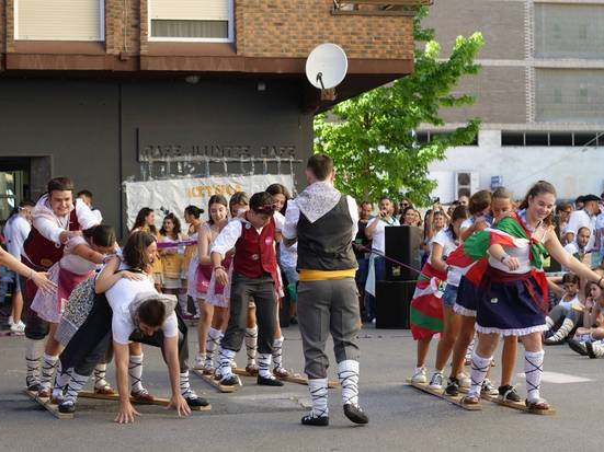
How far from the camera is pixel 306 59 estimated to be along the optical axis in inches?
830

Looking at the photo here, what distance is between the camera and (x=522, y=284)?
408 inches

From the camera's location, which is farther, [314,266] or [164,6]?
[164,6]

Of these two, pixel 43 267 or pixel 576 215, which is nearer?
pixel 43 267

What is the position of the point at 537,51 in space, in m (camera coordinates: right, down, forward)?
(9.89, -7.31, 55.06)

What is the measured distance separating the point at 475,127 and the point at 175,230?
1613cm

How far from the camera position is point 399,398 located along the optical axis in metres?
11.4

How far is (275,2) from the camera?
2123 cm

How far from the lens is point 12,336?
718 inches

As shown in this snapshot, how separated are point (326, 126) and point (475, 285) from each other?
80.1 feet

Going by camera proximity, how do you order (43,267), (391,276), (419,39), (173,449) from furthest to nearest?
(419,39)
(391,276)
(43,267)
(173,449)

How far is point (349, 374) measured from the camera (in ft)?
32.4

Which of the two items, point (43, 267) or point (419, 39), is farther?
point (419, 39)

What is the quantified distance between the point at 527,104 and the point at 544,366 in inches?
1657

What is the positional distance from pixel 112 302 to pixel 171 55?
11.1 metres

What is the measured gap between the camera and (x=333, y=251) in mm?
10032

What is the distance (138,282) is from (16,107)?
11.7 m

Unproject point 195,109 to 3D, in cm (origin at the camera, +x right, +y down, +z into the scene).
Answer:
(-178, -194, 2192)

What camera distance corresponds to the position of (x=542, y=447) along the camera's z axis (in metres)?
8.89

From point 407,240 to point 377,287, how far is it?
85cm

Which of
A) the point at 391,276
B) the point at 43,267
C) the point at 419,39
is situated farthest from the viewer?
the point at 419,39

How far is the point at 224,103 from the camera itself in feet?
72.3

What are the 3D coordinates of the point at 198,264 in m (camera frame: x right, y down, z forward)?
(-1.03, 0.38, 13.15)
